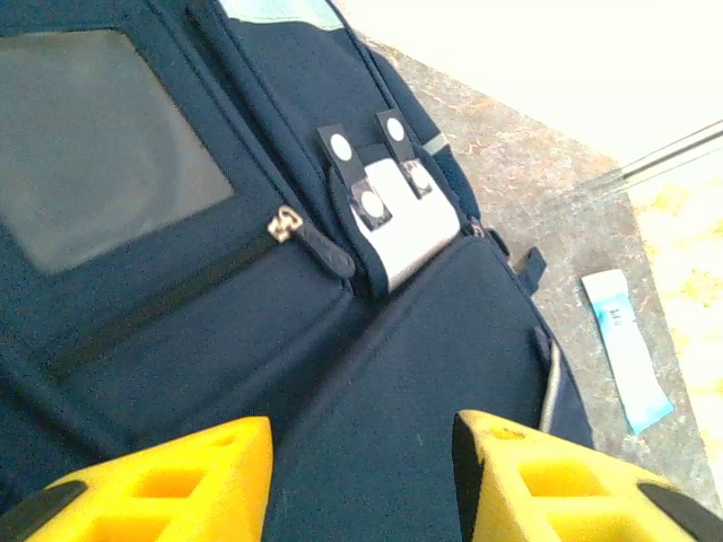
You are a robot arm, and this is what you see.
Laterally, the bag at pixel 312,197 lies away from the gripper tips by 23 mm left.
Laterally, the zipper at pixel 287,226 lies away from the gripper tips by 32 mm left.
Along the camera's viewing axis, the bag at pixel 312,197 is 206 mm out.
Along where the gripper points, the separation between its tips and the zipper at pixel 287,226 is 111 mm.
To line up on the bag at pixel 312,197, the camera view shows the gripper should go up.
